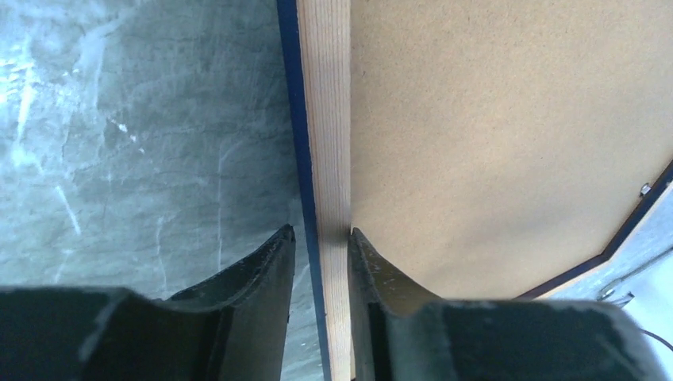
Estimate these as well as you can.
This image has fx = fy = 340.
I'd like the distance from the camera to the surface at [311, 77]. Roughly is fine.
approximately 0.10 meters
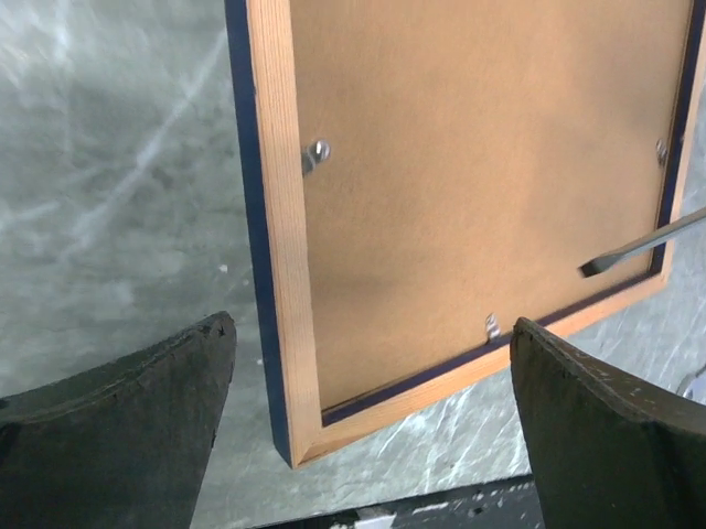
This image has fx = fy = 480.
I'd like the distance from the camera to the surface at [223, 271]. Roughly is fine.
approximately 0.18 meters
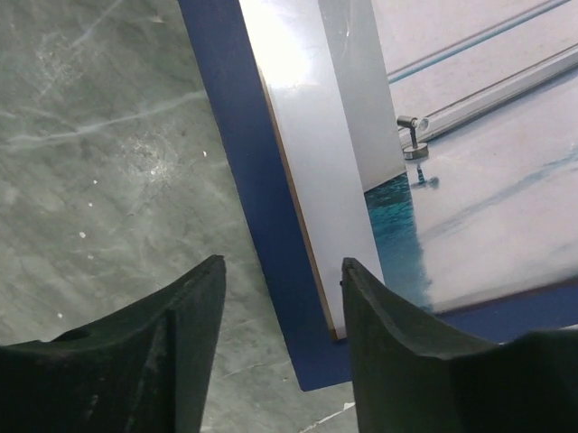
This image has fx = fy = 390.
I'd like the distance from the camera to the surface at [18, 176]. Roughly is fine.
approximately 0.17 meters
